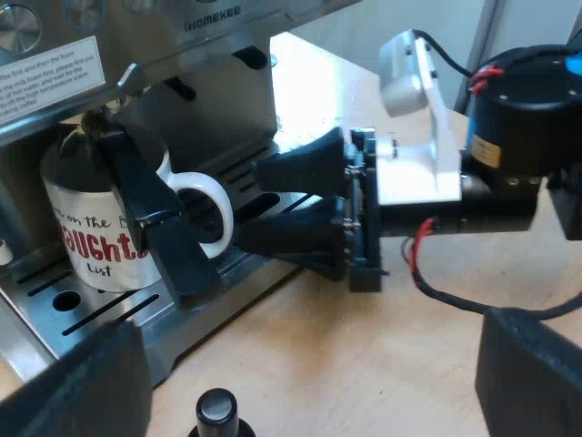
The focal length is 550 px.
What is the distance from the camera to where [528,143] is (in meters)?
0.309

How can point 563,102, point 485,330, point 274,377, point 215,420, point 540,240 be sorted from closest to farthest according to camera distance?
point 485,330 → point 563,102 → point 215,420 → point 274,377 → point 540,240

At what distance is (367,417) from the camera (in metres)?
0.405

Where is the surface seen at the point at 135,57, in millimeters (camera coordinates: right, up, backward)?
(-77, 83, -265)

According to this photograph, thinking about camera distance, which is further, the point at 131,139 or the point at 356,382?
the point at 356,382

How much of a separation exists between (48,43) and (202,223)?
24.1 centimetres

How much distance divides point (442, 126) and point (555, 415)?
25.5 cm

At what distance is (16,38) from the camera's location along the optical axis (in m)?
0.219

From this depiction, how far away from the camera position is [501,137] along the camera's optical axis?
1.027 feet

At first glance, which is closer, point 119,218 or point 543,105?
point 543,105

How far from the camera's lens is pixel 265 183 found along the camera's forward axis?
408 mm

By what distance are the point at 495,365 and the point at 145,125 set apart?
37.4 cm

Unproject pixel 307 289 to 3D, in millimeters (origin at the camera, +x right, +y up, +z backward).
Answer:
(8, -50, -489)

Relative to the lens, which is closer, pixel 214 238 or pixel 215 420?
pixel 215 420

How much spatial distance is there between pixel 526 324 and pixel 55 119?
0.222 meters

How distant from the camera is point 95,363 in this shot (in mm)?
95

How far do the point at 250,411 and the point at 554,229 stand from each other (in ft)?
1.191

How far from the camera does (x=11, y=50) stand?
22.0 cm

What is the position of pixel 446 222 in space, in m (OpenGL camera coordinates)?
(0.093, 0.006, -0.348)

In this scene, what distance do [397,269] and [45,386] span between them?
44.5 centimetres

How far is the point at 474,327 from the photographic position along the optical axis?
470mm

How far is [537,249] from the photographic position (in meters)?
0.544

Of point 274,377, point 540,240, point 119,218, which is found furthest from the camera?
point 540,240
